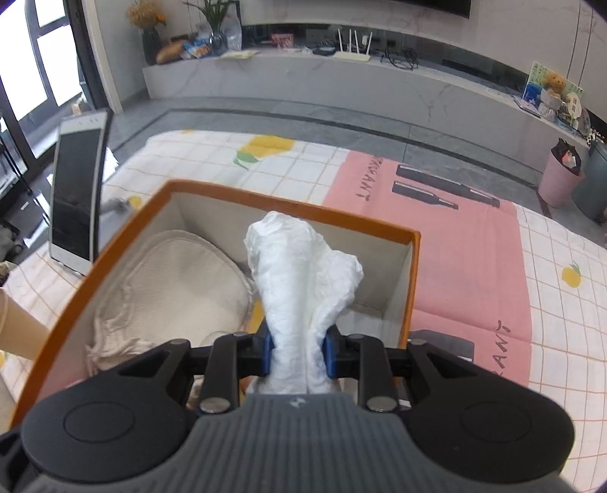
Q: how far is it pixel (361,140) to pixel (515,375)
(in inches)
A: 48.0 inches
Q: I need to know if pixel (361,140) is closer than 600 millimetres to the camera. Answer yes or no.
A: no
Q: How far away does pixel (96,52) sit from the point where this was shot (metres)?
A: 1.267 metres
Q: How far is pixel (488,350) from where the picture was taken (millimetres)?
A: 227 millimetres
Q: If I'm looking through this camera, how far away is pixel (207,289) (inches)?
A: 9.9 inches
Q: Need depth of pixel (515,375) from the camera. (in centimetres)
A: 20.6 centimetres
